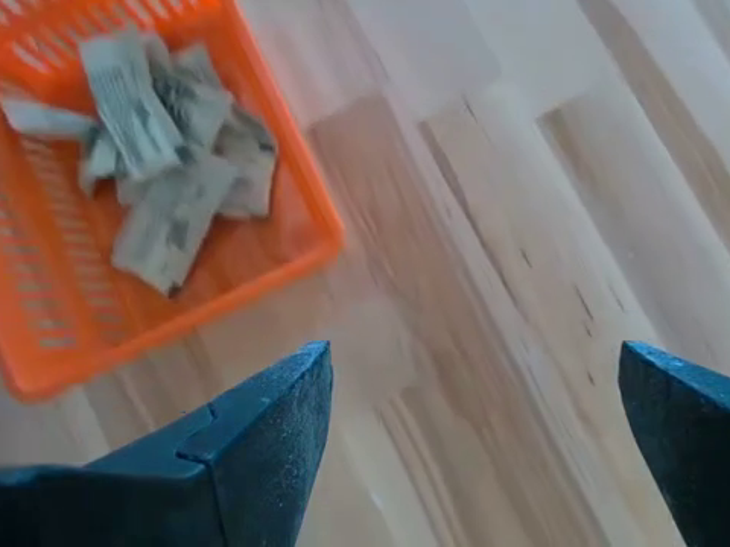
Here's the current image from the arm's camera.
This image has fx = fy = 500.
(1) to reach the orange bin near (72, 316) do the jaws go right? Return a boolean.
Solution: false
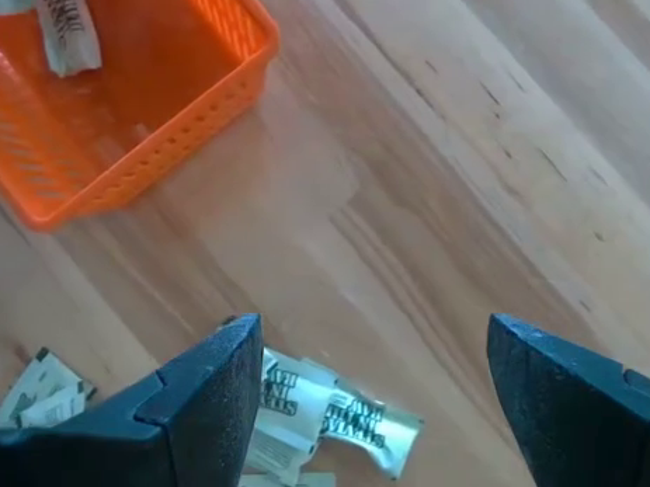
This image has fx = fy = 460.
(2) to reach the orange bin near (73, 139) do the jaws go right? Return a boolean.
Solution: false
